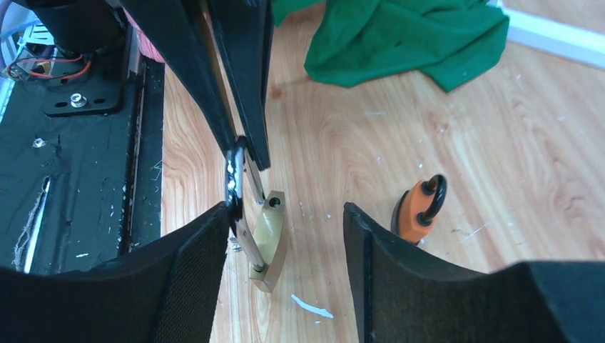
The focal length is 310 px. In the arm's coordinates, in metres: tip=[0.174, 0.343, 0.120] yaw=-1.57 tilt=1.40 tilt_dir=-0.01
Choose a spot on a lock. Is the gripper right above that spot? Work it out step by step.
Lock: pixel (267, 235)
Going straight down, the gripper lands at: (282, 263)
Error right in the image ≈ -0.010 m
Error up in the image ≈ -0.001 m
Image right, in the arm's axes = (cos(yaw), sin(yaw)) = (cos(-1.57), sin(-1.57)) = (0.001, -1.000)
Image up, in the arm's axes = (-sin(yaw), cos(yaw)) = (1.000, 0.001)
Move = error right × image right + error up × image up = -0.010 × (0.001, -1.000) + (-0.001) × (1.000, 0.001) = (-0.001, 0.010) m
Goal = tip + move = (0.174, 0.343) + (-0.001, 0.010) = (0.173, 0.353) m
Length of the move = √((-0.001)² + 0.010²) = 0.010 m
Lined up (within 0.02 m)? 0.010 < 0.02, so yes
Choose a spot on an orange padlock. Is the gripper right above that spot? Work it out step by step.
Orange padlock: pixel (421, 201)
Going straight down, the gripper lands at: (282, 263)
Error right in the image ≈ 0.099 m
Error up in the image ≈ 0.036 m
Image right, in the arm's axes = (cos(yaw), sin(yaw)) = (cos(-1.57), sin(-1.57)) = (0.001, -1.000)
Image up, in the arm's axes = (-sin(yaw), cos(yaw)) = (1.000, 0.001)
Move = error right × image right + error up × image up = 0.099 × (0.001, -1.000) + 0.036 × (1.000, 0.001) = (0.036, -0.099) m
Goal = tip + move = (0.174, 0.343) + (0.036, -0.099) = (0.210, 0.244) m
Length of the move = √(0.036² + (-0.099)²) = 0.105 m
Lined up (within 0.02 m)? 0.105 ≥ 0.02, so no
